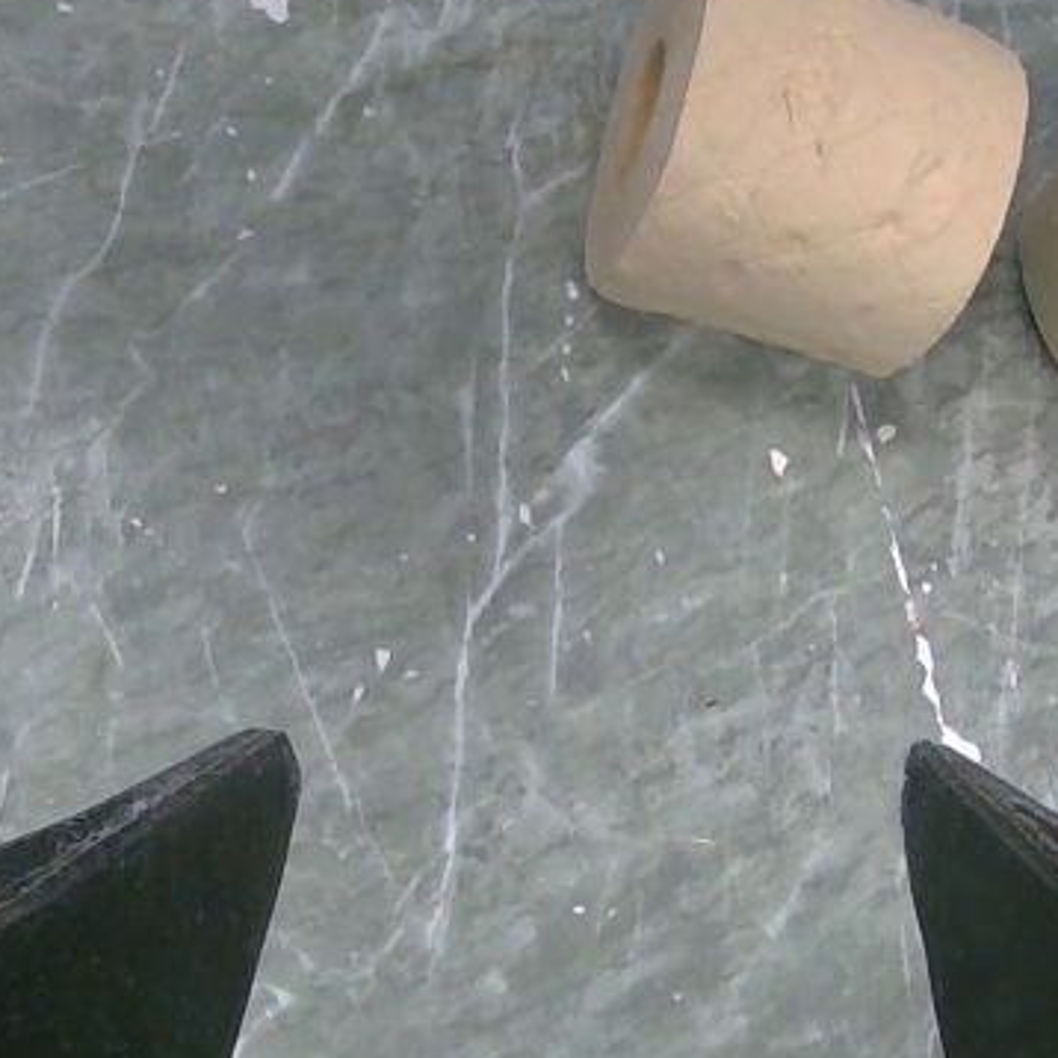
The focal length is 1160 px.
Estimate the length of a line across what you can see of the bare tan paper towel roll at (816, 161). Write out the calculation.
Physical span ~ 13.6 cm
Endpoints: (617, 95), (1001, 223)
Apparent span = sqrt((1001 - 617)**2 + (223 - 95)**2) = 405 px
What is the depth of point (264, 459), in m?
0.36
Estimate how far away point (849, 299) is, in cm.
35.8
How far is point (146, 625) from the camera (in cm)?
34.3
